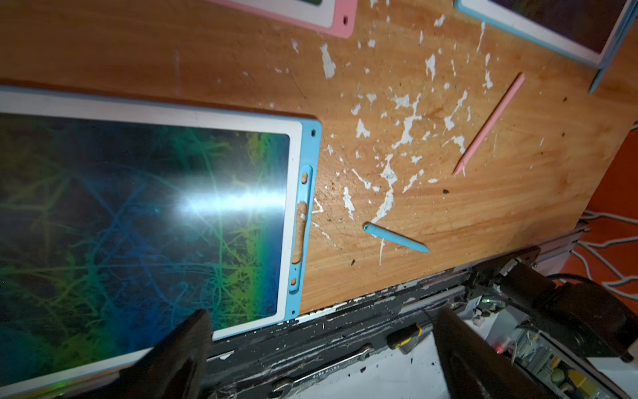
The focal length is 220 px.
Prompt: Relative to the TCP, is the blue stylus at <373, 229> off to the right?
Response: Yes

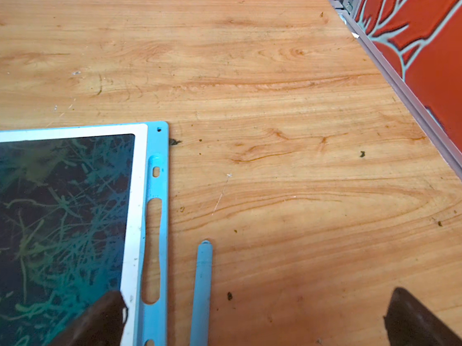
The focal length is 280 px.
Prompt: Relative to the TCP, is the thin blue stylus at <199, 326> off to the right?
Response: No

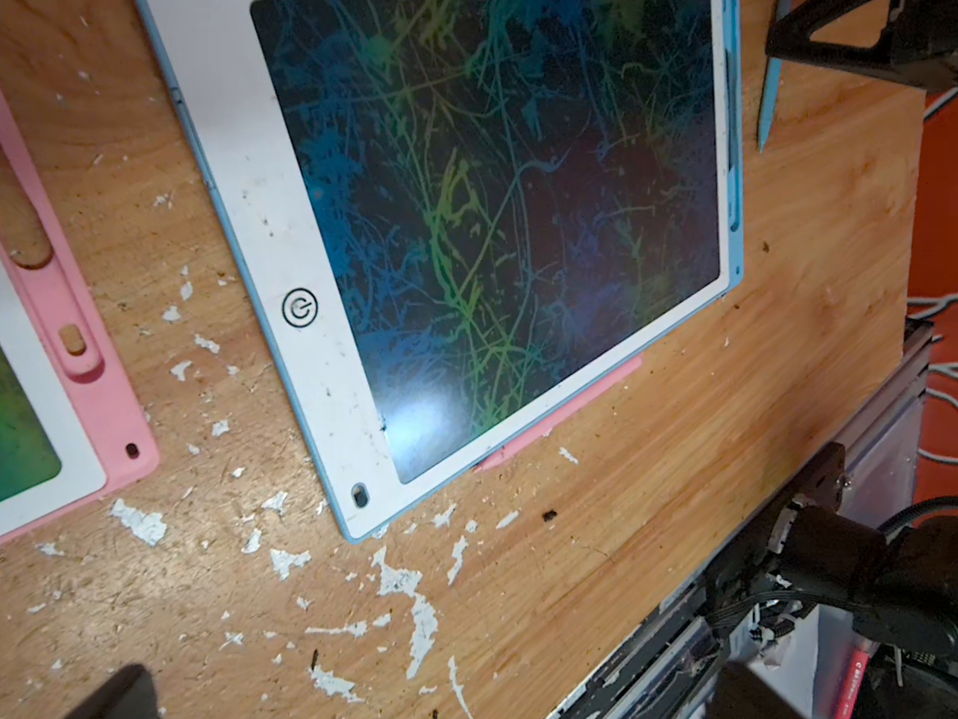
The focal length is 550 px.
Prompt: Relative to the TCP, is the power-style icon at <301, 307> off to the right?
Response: No

